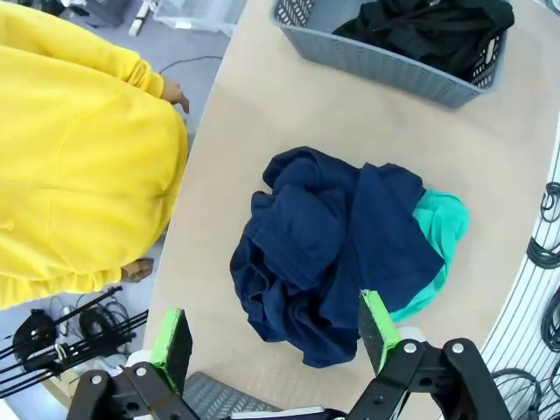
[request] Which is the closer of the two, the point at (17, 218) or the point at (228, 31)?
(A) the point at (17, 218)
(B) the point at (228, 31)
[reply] (A)
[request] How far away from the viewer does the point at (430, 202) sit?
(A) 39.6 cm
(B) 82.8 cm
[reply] (A)
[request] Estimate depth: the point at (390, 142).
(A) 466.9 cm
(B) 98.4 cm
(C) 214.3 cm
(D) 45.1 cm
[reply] (D)
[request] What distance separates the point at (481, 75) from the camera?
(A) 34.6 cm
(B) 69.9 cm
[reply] (A)
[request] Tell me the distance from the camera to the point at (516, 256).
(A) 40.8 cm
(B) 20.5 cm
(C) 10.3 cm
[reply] (A)
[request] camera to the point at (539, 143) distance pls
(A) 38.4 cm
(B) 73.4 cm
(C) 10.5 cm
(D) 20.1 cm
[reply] (A)
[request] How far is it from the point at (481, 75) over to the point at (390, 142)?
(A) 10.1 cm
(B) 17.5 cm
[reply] (B)
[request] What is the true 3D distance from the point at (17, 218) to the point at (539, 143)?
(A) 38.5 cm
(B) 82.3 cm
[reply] (B)
